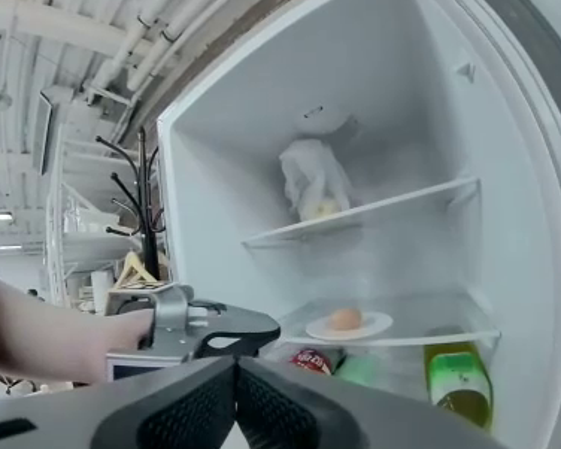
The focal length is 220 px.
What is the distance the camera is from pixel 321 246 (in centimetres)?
66.8

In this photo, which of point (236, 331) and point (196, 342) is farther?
point (236, 331)

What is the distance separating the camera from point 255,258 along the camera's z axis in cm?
48.7

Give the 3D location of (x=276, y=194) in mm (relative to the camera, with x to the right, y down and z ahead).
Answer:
(-10, -84, 632)

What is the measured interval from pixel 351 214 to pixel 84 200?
114.1 cm

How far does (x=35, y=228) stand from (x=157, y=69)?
148.23 inches

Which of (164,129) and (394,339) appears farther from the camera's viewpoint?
(164,129)

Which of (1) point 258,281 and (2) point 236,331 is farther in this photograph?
(1) point 258,281

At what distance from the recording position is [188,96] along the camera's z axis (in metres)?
0.342

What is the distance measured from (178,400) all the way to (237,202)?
1.463 ft

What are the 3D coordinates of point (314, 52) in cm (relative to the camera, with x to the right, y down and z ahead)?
(5.4, -24.5, 29.0)

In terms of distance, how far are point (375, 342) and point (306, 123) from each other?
40.9 centimetres

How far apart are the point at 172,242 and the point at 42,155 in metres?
2.565

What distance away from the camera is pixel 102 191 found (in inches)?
50.13

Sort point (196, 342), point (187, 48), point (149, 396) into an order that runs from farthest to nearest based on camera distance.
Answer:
point (187, 48) > point (196, 342) > point (149, 396)

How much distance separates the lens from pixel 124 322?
153mm

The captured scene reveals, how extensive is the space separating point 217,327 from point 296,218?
50.3cm

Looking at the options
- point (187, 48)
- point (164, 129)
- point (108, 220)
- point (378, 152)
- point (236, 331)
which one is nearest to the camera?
point (236, 331)

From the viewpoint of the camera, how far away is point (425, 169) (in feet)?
1.724

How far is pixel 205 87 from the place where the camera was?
0.320 m

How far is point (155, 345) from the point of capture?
0.444 ft

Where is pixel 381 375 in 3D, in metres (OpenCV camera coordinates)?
(0.271, 0.375, 0.491)

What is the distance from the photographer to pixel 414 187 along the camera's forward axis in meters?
0.542
